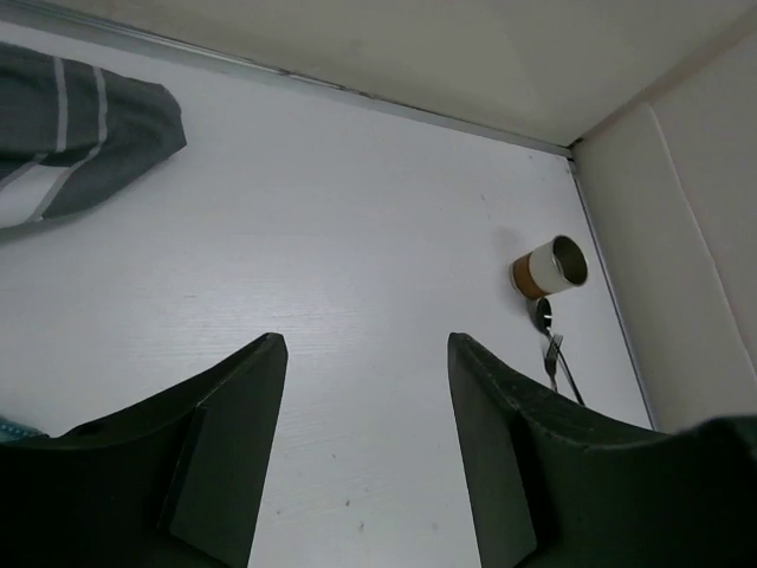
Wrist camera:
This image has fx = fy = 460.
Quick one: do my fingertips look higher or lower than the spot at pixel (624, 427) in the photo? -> Higher
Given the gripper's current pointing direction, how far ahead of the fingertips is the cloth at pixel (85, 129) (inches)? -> 11.3 in
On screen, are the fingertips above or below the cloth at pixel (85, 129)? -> Below
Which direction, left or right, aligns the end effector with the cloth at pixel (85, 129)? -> Left
